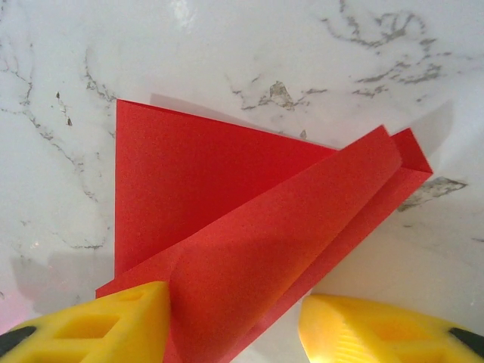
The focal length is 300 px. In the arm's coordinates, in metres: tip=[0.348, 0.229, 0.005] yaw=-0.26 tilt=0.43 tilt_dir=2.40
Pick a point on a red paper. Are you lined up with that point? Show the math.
Red paper: pixel (237, 215)
Spot straight below the gripper: (243, 298)
Gap right in the picture ≈ 0.002 m
Gap up in the picture ≈ 0.031 m
Picture right, in the arm's axes = (cos(yaw), sin(yaw)) = (cos(-0.26), sin(-0.26)) = (0.966, -0.257)
Picture up, in the arm's axes = (-sin(yaw), cos(yaw)) = (0.257, 0.966)
Move = gap right * picture right + gap up * picture up = 0.002 * (0.966, -0.257) + 0.031 * (0.257, 0.966) = (0.010, 0.029) m
Target = tip + move = (0.348, 0.229) + (0.010, 0.029) = (0.358, 0.258) m
Distance to move = sqrt(0.010^2 + 0.029^2) = 0.031 m
Lined up (within 0.02 m)? 0.031 >= 0.02, so no
